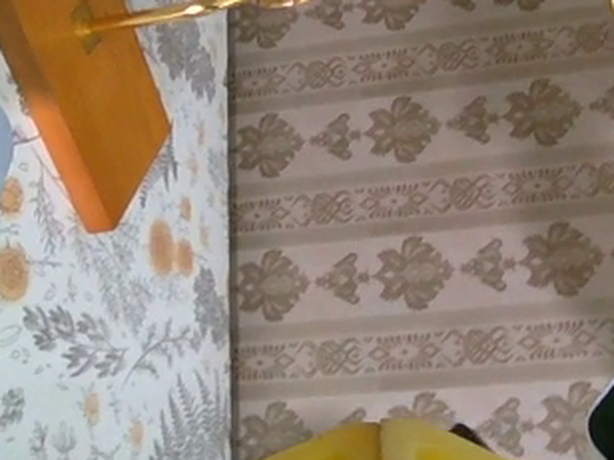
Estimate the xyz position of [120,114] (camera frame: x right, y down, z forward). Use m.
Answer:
(-0.116, -0.073, 0.492)

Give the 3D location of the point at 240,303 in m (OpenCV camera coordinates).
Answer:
(-0.062, 0.069, 0.756)

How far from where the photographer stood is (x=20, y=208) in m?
0.417

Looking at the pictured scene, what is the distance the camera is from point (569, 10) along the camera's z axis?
28.87 inches

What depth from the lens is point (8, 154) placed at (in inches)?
11.15

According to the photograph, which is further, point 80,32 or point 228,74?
point 228,74

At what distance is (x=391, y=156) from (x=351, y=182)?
0.151 ft

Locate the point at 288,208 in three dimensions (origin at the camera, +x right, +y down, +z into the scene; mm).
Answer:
(-17, -22, 765)

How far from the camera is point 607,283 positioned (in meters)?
0.672

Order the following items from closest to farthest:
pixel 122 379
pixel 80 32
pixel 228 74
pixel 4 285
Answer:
pixel 4 285
pixel 80 32
pixel 122 379
pixel 228 74

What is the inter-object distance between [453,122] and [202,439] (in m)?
0.367

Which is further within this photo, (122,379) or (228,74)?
(228,74)

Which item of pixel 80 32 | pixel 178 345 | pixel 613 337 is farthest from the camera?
pixel 613 337

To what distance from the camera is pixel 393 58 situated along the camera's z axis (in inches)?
30.34

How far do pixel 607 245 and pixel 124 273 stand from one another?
0.419 meters

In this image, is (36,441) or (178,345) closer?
(36,441)

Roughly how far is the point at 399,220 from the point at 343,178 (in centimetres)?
7.0

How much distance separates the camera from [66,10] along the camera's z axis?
1.445ft

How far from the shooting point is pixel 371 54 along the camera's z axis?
77.8cm

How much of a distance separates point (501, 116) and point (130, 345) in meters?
0.410

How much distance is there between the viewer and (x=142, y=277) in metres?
0.544

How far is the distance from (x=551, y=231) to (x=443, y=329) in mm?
132

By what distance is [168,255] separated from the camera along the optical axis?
586mm
